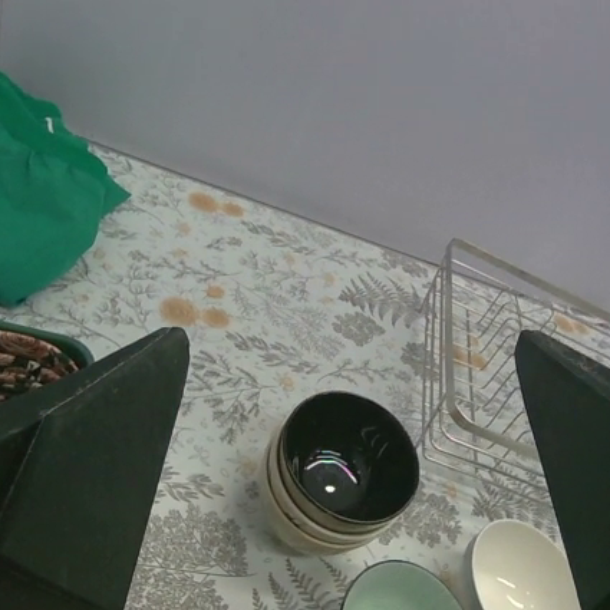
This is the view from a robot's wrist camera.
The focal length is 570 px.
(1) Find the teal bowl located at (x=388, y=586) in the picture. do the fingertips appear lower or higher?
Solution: higher
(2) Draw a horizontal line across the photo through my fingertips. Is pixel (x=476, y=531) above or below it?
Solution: below
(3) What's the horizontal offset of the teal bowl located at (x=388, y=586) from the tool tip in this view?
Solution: 27 millimeters to the right
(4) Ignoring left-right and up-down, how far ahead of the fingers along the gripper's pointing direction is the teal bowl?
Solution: 11 millimeters
